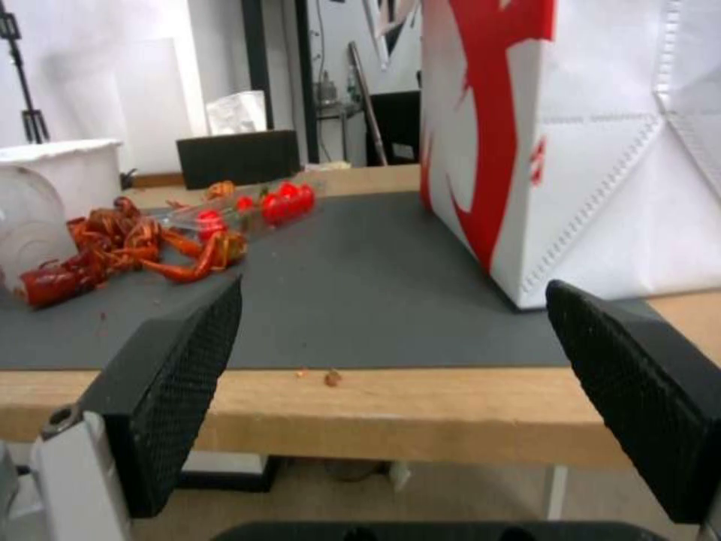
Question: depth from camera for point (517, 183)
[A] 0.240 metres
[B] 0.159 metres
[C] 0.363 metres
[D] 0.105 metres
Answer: [A] 0.240 metres

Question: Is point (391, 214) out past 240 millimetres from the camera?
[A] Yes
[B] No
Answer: [A] Yes

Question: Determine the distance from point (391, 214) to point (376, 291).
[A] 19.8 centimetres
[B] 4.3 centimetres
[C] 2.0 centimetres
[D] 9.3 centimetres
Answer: [A] 19.8 centimetres

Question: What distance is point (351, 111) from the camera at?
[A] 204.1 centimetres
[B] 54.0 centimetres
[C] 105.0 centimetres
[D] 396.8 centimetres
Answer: [A] 204.1 centimetres

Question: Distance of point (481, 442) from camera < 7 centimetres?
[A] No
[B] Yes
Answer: [A] No

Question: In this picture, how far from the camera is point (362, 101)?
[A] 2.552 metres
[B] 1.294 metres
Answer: [A] 2.552 metres

